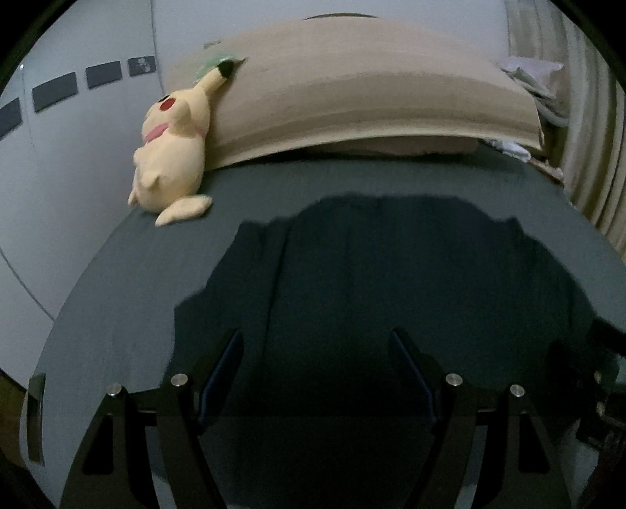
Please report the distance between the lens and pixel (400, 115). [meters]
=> about 0.455 meters
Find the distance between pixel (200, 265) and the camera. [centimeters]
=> about 29.7 centimeters
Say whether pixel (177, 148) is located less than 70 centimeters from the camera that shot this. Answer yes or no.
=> yes
